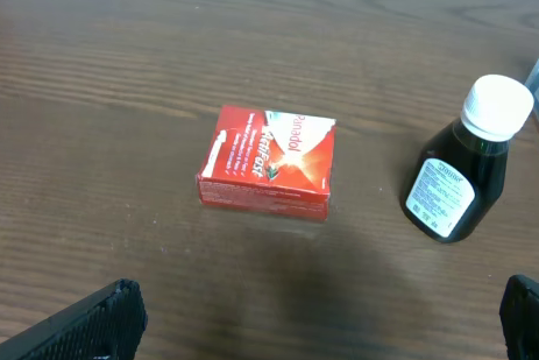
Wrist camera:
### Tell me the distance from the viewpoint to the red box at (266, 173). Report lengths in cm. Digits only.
24.3

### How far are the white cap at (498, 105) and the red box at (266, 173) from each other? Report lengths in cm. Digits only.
13.9

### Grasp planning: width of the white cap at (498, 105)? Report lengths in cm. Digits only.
3.0

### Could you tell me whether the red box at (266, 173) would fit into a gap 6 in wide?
Yes.

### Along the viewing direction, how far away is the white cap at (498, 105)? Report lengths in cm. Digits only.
18.3

